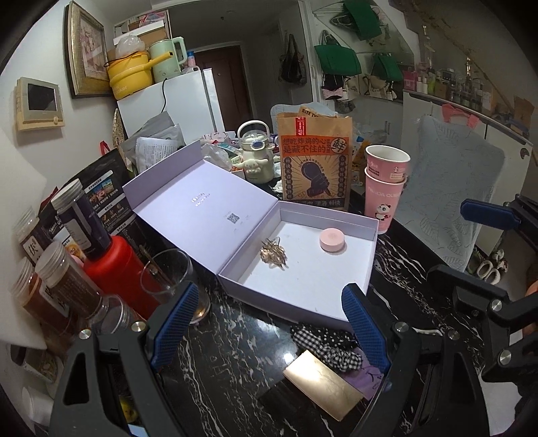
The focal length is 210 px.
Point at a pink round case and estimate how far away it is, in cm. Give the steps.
Location: (332, 239)
Opposite edges: (319, 240), (345, 240)
Apparent size = 345 − 319 = 26 px
Real size ≈ 5.1 cm
Depth = focal length × real size / apparent size = 210 × 5.1 / 26 = 41.2 cm
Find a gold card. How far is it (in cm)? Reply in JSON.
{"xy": [322, 383], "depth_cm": 18.6}
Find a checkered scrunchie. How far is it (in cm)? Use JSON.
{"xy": [325, 346], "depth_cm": 21.9}
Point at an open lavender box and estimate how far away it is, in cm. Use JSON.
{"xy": [304, 299], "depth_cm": 32.2}
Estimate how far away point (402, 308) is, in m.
0.271
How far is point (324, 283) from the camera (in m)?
0.339
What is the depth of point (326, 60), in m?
1.330
